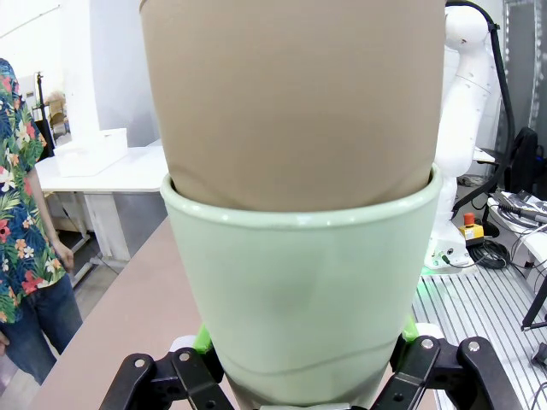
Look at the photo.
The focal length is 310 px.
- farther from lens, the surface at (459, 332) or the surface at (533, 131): The surface at (533, 131)
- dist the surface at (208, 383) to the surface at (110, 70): 216 centimeters
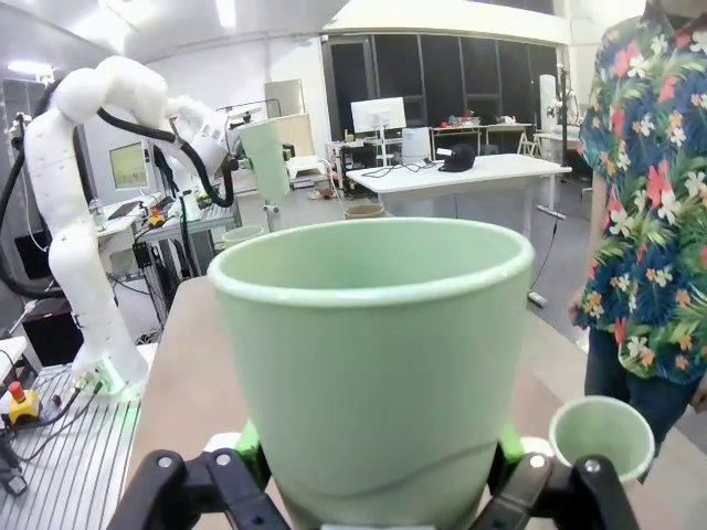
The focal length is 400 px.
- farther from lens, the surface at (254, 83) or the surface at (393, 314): The surface at (254, 83)
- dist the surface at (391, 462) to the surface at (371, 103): 511 centimeters
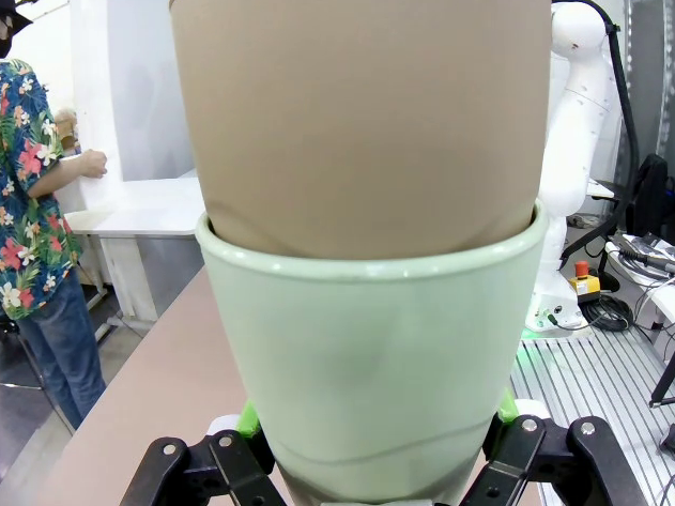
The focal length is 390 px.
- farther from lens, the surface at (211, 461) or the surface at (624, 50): The surface at (624, 50)
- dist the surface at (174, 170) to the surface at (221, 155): 242 centimeters
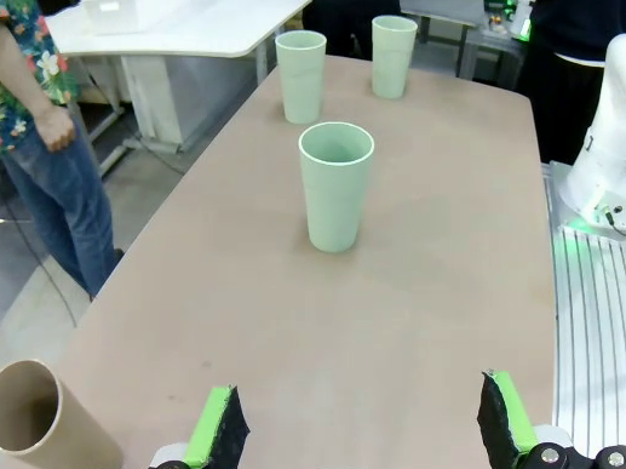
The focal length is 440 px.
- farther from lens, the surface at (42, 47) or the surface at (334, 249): The surface at (42, 47)
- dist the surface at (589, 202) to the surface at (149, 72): 200 centimeters
